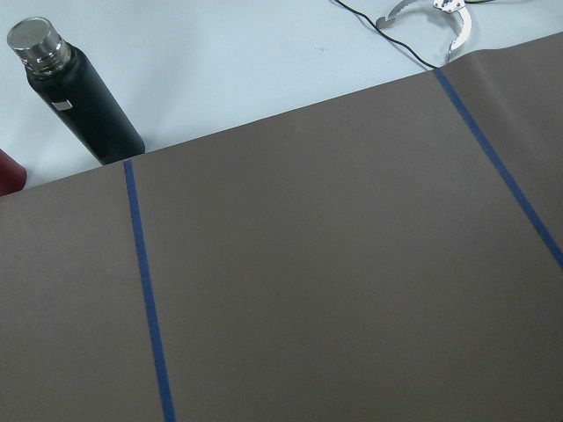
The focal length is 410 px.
What's the range from the camera to the surface at [68, 306]? A rough figure will do.
Answer: 17 in.
What's the distance from my viewpoint to the surface at [126, 239]? A rough figure will do.
Answer: 18 in.
Is the surface at [191, 355] more remote from the camera than the surface at [93, 120]? Answer yes or no.
Answer: No.
How far away from the viewer does the surface at [411, 206] sit? A rough figure will do.
Answer: 17 in.
What's the distance between the surface at [231, 188] and the surface at [191, 355]? A rough figure will do.
Answer: 7 in.
Checking: how far is the surface at [231, 188] from my camera right now? A rough figure will do.
Answer: 18 in.
